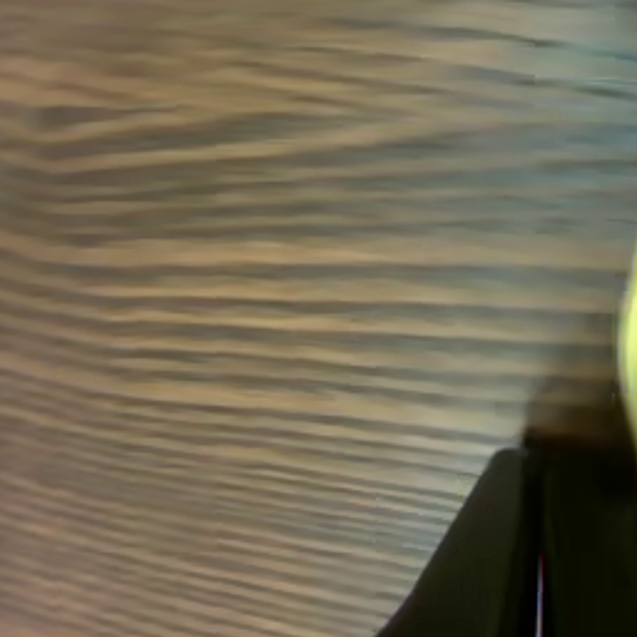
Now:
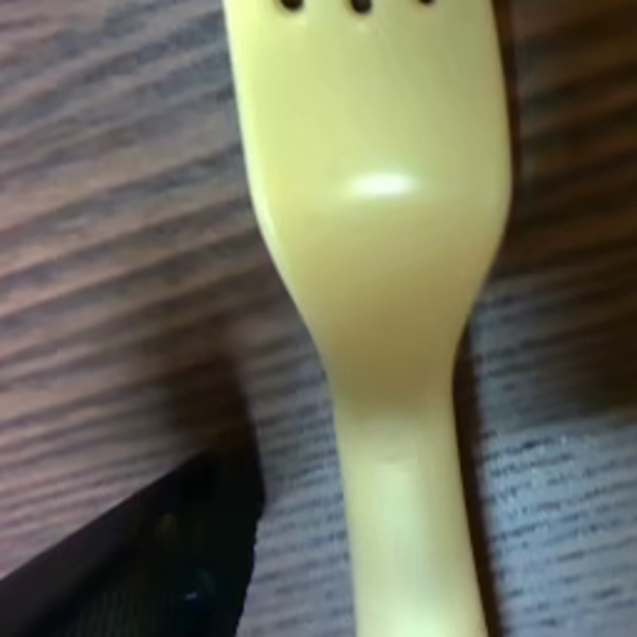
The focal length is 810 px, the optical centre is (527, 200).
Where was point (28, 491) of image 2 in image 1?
[339, 482]
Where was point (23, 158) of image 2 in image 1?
[466, 214]
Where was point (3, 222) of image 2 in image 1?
[424, 259]
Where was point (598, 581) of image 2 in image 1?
out of view
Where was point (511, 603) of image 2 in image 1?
out of view
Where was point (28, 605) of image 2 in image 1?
on the gripper
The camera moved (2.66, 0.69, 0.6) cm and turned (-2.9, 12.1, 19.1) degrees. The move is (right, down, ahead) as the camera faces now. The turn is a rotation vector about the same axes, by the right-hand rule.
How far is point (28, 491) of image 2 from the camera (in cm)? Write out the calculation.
Same point in image 1: (339, 482)
Lens distortion: too large to triangulate
Estimated depth ≈ 9.8 cm
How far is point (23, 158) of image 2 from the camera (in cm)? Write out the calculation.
Same point in image 1: (466, 214)
Lens distortion: small
Corrected for the turn = (466, 214) rotated by (2.9, -12.1, -19.1) degrees = (293, 222)
Shift in x = 293 - 23 = 270 px
Pixels from centre = 293 - 527 = -234 px
Depth = (focal length · move right - pixels from centre · move ahead) / shift = (810 · 2.66 - (-234) · 0.6) / 270 = (2154.6 - (-140.4)) / 270 = 2295 / 270 = 8.5 cm
